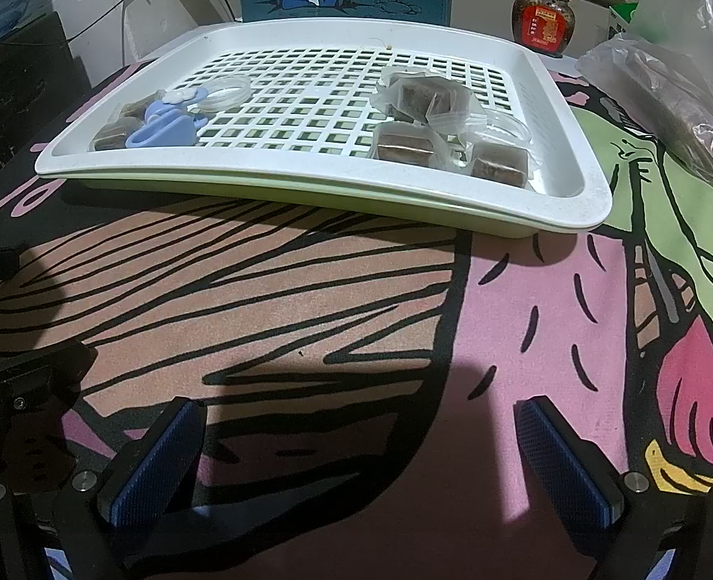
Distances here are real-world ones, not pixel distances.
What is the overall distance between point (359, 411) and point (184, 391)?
0.06 meters

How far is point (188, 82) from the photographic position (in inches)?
10.20

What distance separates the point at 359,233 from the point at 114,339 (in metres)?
0.11

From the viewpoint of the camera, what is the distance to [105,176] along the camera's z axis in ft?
0.48

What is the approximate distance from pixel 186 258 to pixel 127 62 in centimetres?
49.4

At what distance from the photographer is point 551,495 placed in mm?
78

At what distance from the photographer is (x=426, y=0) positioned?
32.9 cm

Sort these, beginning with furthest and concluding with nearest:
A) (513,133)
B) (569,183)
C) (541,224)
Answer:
1. (513,133)
2. (569,183)
3. (541,224)

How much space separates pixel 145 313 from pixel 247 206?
7.1 cm

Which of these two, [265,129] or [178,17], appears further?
[178,17]

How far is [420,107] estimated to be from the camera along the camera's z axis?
0.505ft

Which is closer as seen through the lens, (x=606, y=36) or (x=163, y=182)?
(x=163, y=182)

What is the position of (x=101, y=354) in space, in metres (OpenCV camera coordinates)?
(-0.104, 0.026, 0.125)

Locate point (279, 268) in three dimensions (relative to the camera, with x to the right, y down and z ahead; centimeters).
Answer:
(-3.1, -0.9, 15.0)

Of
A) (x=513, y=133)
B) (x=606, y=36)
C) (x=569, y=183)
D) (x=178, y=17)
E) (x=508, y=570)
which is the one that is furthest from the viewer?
(x=178, y=17)

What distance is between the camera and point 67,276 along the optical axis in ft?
0.49

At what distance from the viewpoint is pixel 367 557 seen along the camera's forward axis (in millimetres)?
86

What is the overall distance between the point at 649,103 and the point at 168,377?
39.7cm

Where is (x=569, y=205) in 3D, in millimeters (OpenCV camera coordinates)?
(79, -32, 121)

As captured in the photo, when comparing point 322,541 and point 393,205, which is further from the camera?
point 393,205

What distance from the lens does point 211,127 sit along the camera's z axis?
203 millimetres

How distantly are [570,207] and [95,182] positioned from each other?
0.790 ft

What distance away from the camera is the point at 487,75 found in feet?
0.84
